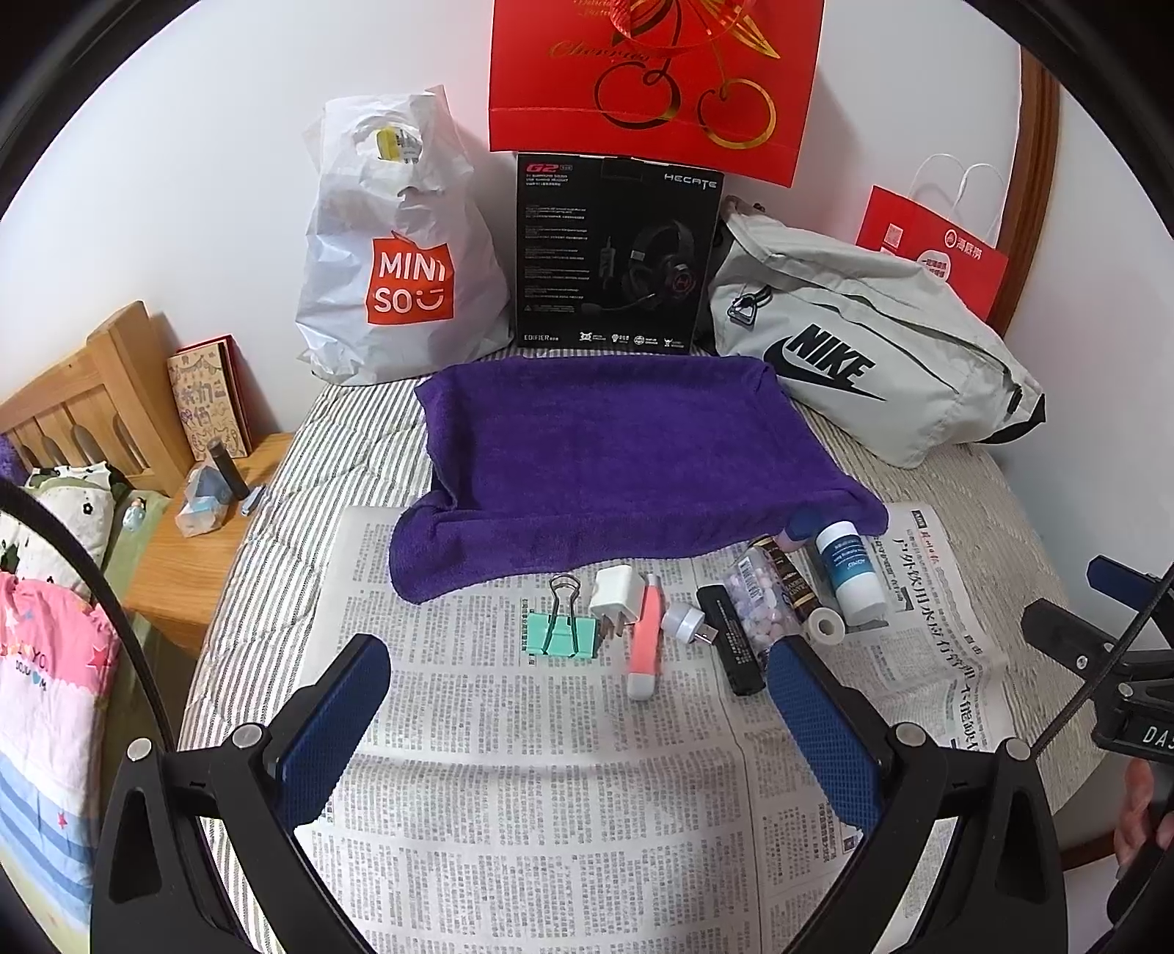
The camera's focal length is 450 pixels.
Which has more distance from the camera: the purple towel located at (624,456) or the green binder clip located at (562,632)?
the purple towel
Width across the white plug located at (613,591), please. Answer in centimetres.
about 3.1 centimetres
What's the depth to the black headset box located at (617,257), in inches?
about 16.5 inches
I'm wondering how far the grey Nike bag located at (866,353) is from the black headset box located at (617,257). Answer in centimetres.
about 27.6 centimetres
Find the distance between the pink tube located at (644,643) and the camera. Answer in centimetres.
about 26.2 centimetres
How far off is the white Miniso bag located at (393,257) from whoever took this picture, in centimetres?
about 33.6 centimetres
